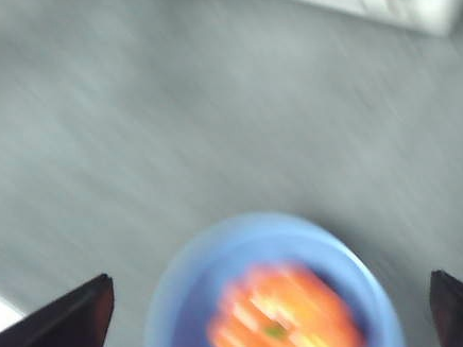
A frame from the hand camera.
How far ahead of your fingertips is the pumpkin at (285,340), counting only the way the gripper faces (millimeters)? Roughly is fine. About 112 mm.
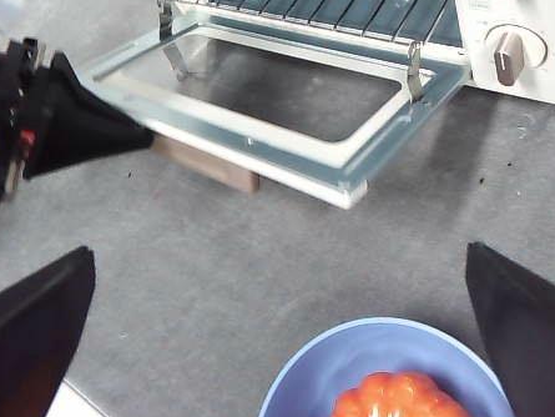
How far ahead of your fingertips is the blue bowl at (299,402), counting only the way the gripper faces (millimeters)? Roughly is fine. About 131 mm.
